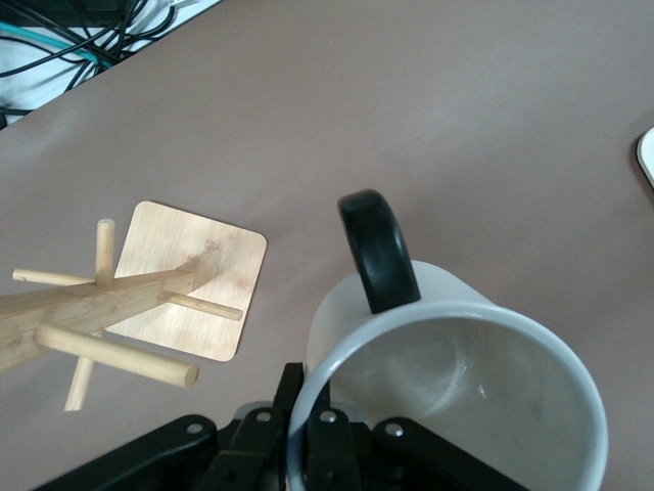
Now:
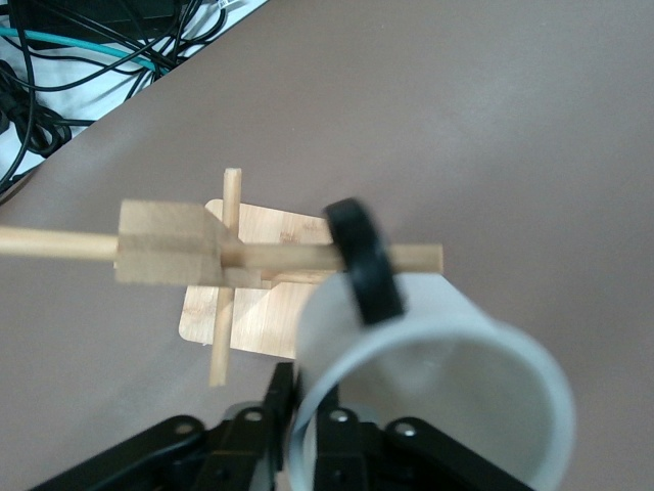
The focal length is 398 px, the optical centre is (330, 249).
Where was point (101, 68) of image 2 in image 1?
[45, 54]
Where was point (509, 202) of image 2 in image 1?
[429, 231]
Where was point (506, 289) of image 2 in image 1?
hidden
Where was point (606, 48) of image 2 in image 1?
[547, 90]
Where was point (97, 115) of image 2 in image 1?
[36, 102]
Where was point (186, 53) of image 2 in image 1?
[132, 48]
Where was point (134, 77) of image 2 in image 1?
[77, 66]
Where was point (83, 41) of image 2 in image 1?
[19, 27]
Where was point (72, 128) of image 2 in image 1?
[7, 116]
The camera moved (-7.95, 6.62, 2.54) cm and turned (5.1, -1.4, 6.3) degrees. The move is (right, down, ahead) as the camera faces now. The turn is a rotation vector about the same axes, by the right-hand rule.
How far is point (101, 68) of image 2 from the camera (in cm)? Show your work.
Match in image 1: (45, 54)
Lens distortion: small
Without the rotation = (45, 54) rotated by (-5.1, 1.4, -6.3) degrees = (52, 129)
Parallax in y = 129 - 68 = 61 px
Pixels from centre = 129 - 249 = -120 px
Depth = (focal length * move down - pixels from centre * move ahead) / parallax = (398 * 6.62 - (-120) * 2.54) / 61 = (2634.76 - (-304.8)) / 61 = 2939.56 / 61 = 48.2 cm
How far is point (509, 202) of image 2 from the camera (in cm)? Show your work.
Match in image 1: (429, 231)
Lens distortion: small
Without the rotation = (429, 231) rotated by (-5.1, 1.4, -6.3) degrees = (439, 255)
Parallax in x = 439 - 509 = -70 px
Pixels from centre = 439 - 330 = 109 px
Depth = (focal length * move right - pixels from centre * move ahead) / parallax = (398 * (-7.95) - 109 * 2.54) / (-70) = (-3164.1 - 276.86) / (-70) = -3440.96 / (-70) = 49.2 cm
